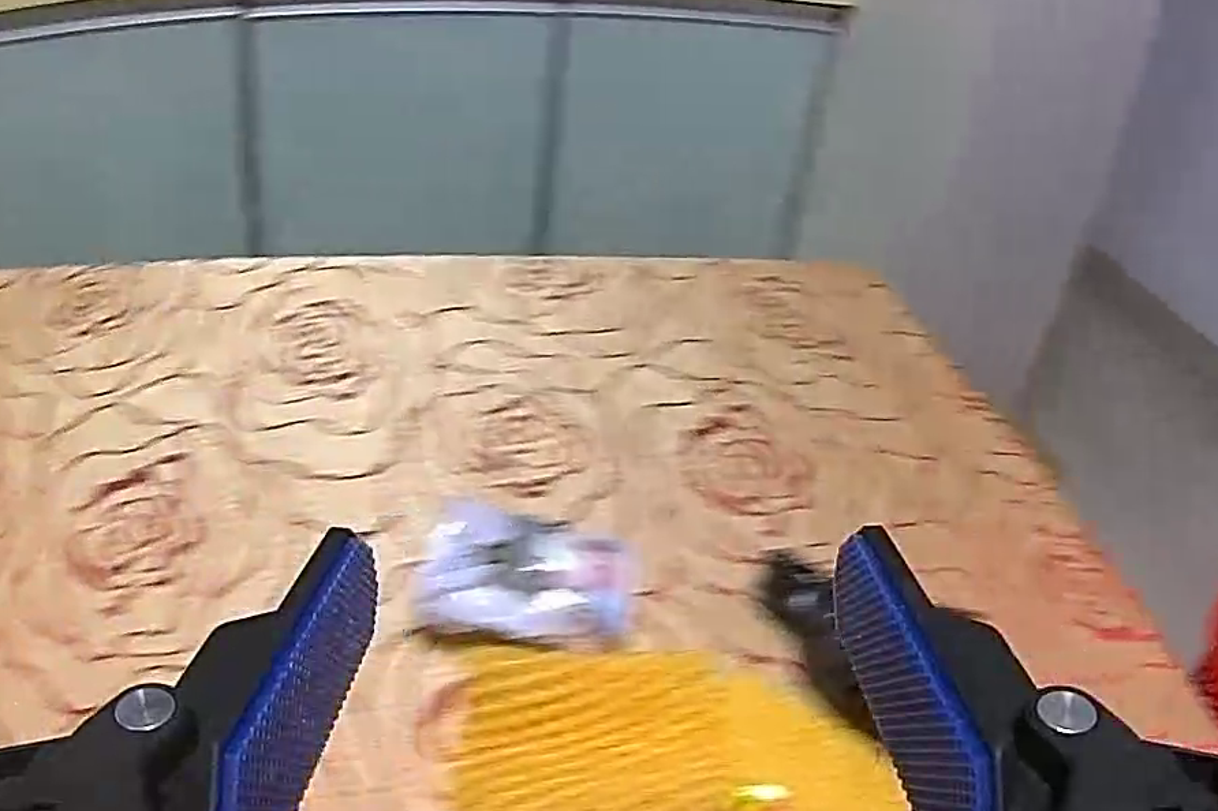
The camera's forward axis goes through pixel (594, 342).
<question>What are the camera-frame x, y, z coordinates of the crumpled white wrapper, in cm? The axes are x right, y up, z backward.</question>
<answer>[-2.3, -7.7, -26.2]</answer>
